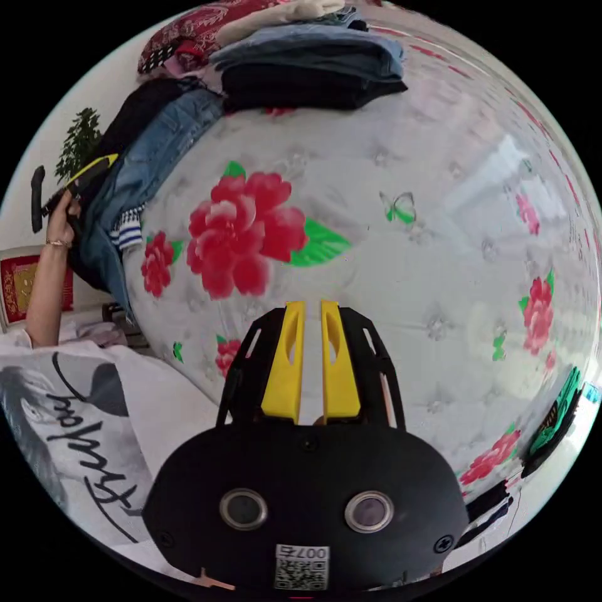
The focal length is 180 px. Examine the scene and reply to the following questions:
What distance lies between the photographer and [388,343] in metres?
0.230
